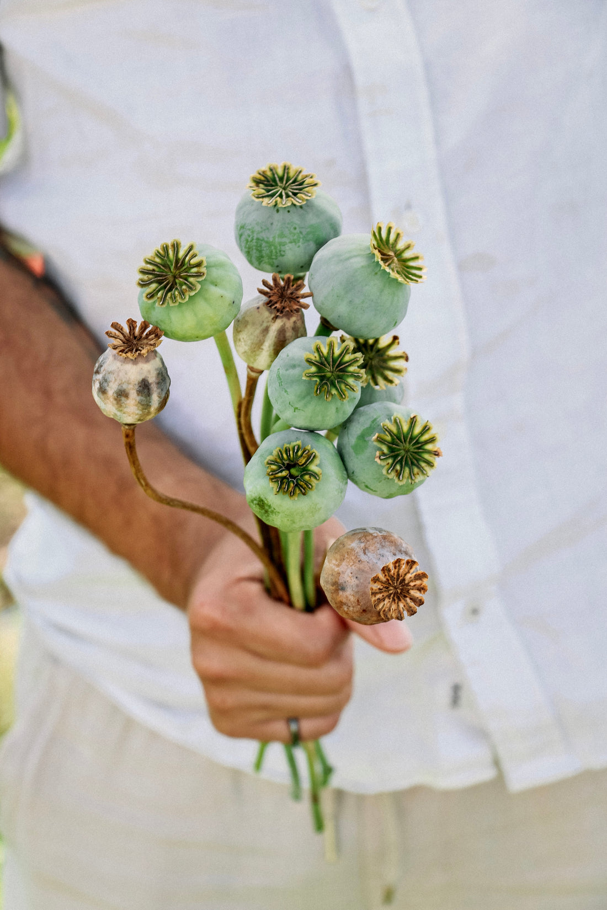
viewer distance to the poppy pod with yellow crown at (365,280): 41.5 cm.
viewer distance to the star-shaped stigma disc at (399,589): 42.4 cm.
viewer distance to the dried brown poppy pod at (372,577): 42.4 cm.
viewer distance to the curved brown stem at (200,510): 49.7 cm.
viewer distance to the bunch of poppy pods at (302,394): 41.0 cm.
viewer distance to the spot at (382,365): 47.3 cm.
